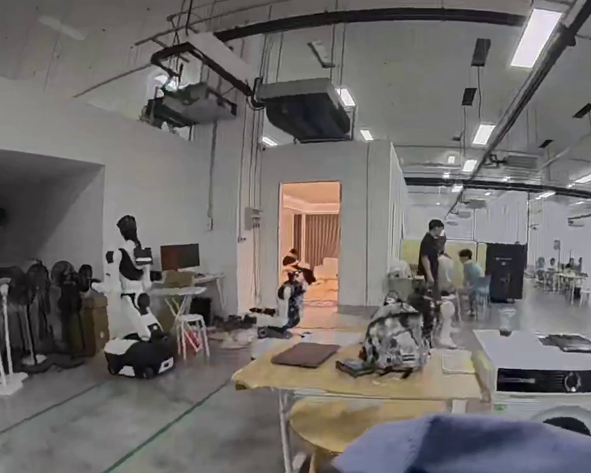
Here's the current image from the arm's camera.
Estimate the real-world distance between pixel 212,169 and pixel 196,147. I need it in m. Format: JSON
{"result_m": 0.53}

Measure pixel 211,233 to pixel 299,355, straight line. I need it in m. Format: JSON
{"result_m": 4.74}

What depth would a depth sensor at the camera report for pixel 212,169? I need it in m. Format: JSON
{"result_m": 6.11}

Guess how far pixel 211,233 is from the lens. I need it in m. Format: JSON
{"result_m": 6.03}

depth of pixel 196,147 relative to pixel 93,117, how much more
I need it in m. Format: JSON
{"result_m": 1.98}

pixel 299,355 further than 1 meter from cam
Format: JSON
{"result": true}

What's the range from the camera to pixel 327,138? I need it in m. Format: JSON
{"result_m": 6.19}

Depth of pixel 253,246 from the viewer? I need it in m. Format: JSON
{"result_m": 6.33}

